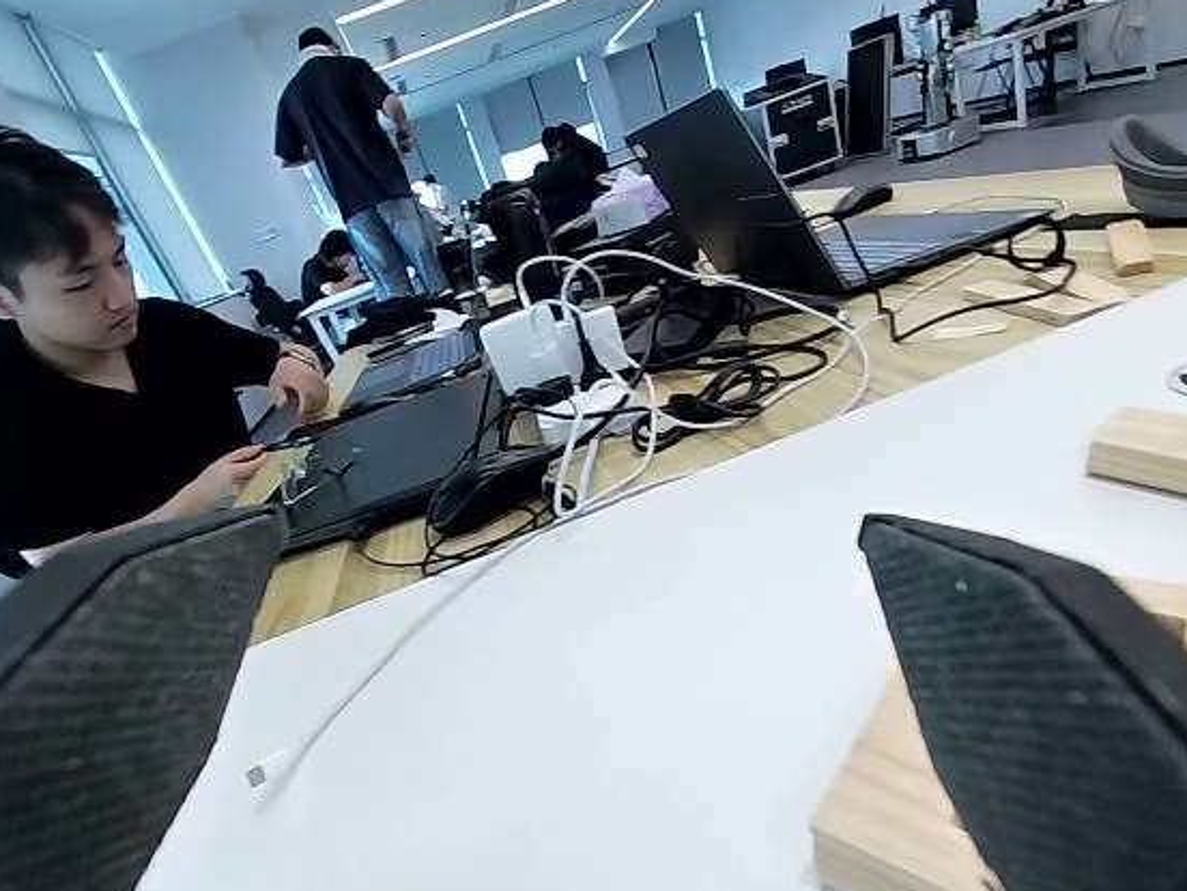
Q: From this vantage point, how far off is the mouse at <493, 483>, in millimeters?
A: I'd say 500 mm.
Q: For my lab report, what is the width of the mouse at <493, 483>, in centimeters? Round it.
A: 5 cm wide.
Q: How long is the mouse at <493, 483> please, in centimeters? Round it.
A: I'd put the mouse at <493, 483> at 11 cm.
